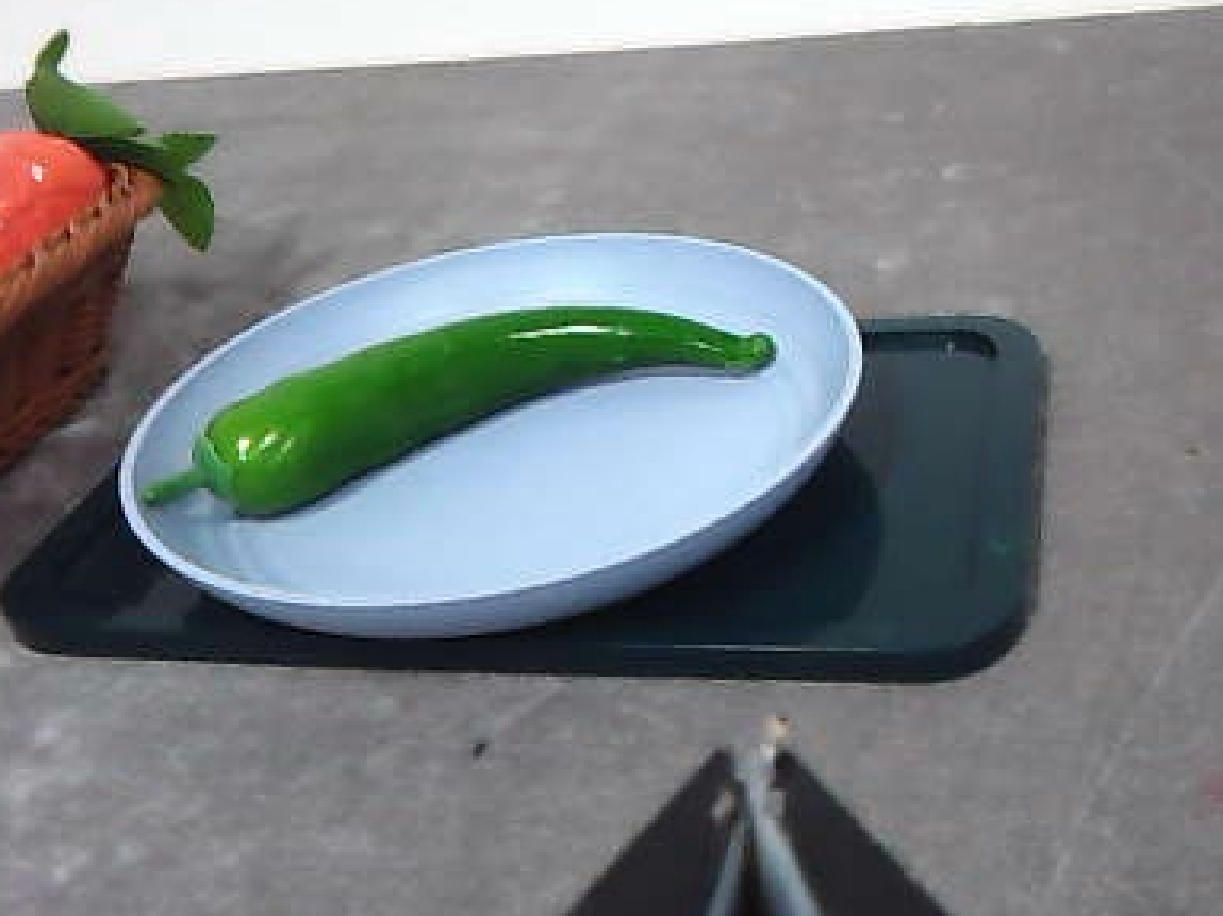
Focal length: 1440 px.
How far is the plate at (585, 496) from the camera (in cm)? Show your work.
True size ~ 19.1 cm
Edges: (131, 528), (859, 347)
Size in pixels = sqrt((859 - 131)**2 + (528 - 347)**2) = 750 px
Depth = focal length * true size / size in pixels = 1440 * 19.1 / 750 = 36.7 cm
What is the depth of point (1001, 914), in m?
0.27
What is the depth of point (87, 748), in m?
0.34
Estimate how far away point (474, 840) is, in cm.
29.6
